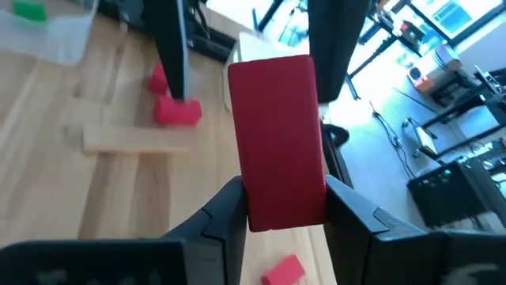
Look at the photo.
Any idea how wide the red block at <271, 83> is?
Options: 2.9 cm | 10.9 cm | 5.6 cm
2.9 cm
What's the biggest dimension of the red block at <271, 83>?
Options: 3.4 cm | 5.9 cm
5.9 cm
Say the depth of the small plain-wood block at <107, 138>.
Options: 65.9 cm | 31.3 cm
31.3 cm
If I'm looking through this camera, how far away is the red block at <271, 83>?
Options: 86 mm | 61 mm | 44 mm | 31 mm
86 mm
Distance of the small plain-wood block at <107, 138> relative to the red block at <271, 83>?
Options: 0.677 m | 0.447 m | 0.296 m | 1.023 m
0.296 m
